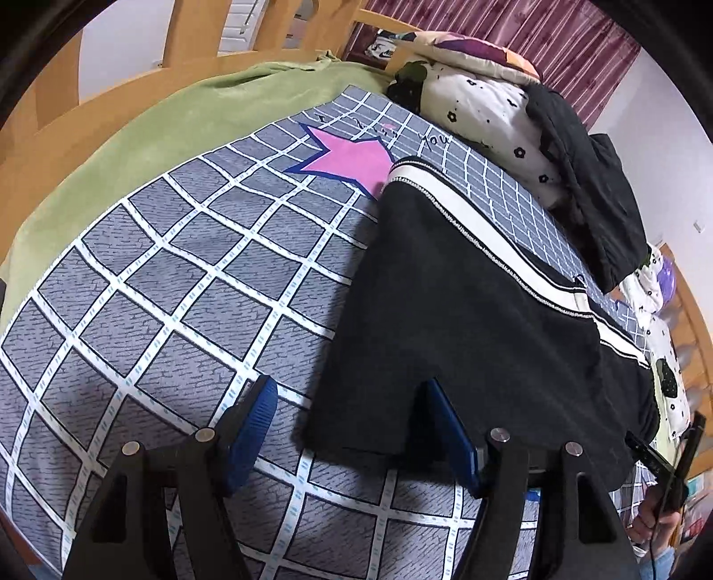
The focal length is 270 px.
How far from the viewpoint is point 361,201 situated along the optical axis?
22.8 centimetres

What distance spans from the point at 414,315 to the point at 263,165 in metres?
0.18

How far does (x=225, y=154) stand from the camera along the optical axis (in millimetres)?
186

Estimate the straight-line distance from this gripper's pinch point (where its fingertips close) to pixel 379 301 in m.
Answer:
0.04

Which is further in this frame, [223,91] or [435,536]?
[223,91]

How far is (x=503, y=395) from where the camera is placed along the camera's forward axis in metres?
0.14

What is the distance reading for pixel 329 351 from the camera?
130mm

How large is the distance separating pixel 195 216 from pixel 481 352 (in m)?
0.20

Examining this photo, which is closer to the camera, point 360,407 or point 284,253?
point 360,407

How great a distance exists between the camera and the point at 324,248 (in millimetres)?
177

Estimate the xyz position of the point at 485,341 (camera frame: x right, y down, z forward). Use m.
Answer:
(0.081, 0.020, 0.154)

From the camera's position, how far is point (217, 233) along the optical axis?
148mm

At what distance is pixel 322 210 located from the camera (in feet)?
0.65

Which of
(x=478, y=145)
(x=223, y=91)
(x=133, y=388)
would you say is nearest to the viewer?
(x=133, y=388)

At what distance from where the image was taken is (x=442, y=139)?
409mm

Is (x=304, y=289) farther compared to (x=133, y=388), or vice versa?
(x=304, y=289)

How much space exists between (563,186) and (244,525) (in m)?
0.77

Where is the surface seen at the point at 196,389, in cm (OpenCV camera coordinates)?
(-6.6, 3.4, 9.9)

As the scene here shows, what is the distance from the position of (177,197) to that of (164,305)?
82 mm

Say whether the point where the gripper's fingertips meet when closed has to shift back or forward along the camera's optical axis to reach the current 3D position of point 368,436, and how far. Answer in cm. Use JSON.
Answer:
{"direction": "back", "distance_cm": 2.5}

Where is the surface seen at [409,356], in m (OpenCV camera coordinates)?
(0.027, 0.022, 0.128)

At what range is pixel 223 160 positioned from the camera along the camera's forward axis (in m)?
0.18

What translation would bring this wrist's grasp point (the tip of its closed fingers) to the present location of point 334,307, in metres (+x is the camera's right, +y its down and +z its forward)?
(-0.010, -0.036, 0.026)

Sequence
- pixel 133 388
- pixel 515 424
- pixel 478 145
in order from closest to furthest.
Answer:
pixel 133 388, pixel 515 424, pixel 478 145

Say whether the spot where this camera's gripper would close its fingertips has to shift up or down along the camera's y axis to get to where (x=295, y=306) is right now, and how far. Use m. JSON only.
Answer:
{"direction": "up", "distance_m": 0.036}

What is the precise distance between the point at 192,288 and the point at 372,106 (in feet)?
1.46

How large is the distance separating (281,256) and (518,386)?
168 mm
